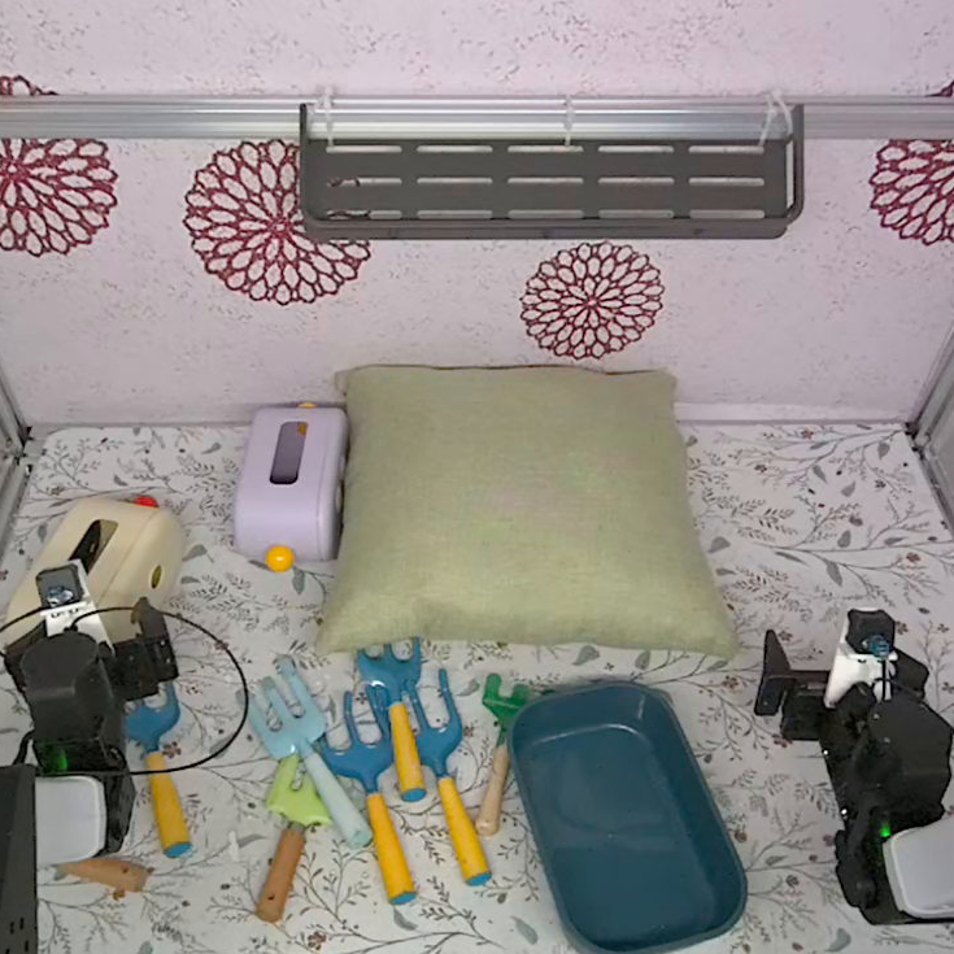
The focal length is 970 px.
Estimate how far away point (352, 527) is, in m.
1.043
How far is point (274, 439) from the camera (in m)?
1.094
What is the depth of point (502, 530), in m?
0.968
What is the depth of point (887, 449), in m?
1.229
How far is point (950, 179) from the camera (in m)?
1.038
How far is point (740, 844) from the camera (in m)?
0.902
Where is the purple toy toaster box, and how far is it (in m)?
(290, 508), 1.048 m
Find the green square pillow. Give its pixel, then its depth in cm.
(509, 504), 98.2 cm
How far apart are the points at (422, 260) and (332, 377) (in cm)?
20.2
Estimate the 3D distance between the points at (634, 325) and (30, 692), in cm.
81.3
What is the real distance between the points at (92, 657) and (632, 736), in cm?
52.6
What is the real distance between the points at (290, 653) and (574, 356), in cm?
51.5
